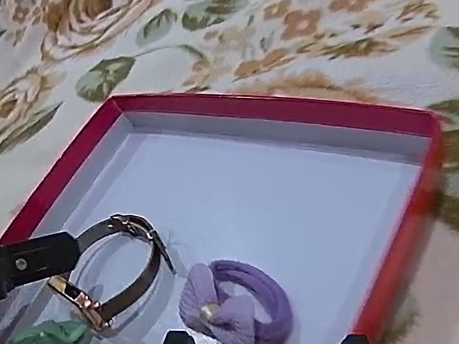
<question>left or right: which way does the purple bow go to reach the red-rimmed white tray at (x=316, y=194)?</question>
<answer>Right</answer>
<question>The gripper's maximum opening is 70 millimetres. Is the purple bow narrow enough to go between the fingers? (Y/N)</question>
<answer>Y</answer>
<question>Up or down: where is the purple bow in the image relative to the red-rimmed white tray at (x=316, y=194)?</question>
<answer>Down</answer>
